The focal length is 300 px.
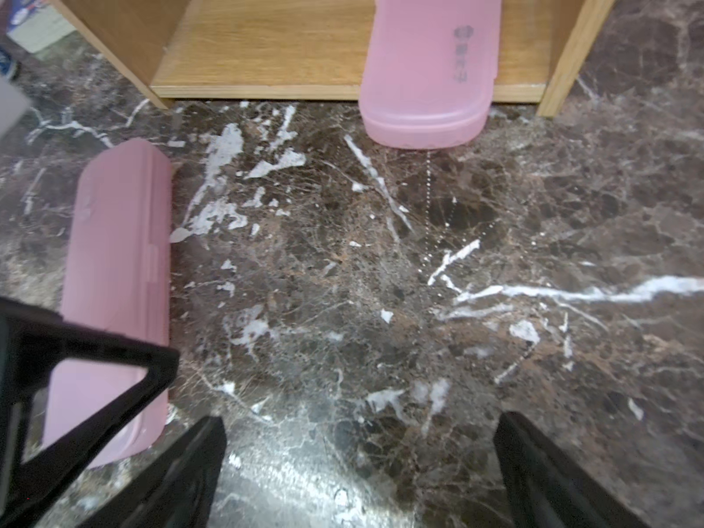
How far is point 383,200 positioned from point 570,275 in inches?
4.44

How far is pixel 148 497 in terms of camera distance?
6.7cm

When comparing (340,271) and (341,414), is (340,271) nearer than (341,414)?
No

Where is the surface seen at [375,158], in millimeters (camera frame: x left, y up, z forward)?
(-17, 68, 206)

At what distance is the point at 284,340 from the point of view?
182 millimetres

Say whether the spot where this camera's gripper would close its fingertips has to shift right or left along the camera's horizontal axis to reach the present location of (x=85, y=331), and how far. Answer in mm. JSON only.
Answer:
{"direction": "left", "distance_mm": 88}

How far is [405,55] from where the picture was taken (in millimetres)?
175

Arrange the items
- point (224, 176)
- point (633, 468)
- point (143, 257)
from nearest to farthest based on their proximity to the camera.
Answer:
point (633, 468)
point (143, 257)
point (224, 176)

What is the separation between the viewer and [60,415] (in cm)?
18.2

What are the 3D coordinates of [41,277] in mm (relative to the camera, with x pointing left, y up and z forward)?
(257, -11, 247)

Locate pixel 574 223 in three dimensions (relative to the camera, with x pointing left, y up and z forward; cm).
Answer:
(-12.4, 2.1, 16.4)

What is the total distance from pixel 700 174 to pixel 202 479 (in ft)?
0.853

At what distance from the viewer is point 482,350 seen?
0.156m

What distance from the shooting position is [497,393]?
0.149 meters

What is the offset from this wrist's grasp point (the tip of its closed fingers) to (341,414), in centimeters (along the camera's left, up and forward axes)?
(0.7, -2.6, 6.7)

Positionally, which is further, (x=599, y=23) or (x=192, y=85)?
(x=192, y=85)

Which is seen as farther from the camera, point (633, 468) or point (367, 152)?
point (367, 152)

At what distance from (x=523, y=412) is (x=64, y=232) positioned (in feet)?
1.189

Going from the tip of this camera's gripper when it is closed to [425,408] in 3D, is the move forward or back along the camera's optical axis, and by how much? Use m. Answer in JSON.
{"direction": "forward", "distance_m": 0.059}

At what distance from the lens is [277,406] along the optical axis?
0.171 m

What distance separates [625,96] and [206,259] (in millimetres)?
287

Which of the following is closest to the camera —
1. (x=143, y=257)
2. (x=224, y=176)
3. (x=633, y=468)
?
(x=633, y=468)

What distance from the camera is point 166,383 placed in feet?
0.420

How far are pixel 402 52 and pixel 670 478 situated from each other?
9.26 inches

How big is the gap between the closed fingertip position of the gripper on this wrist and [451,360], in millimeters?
82

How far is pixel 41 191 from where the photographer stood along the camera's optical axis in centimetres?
28.0

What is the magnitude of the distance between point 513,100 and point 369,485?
222 mm
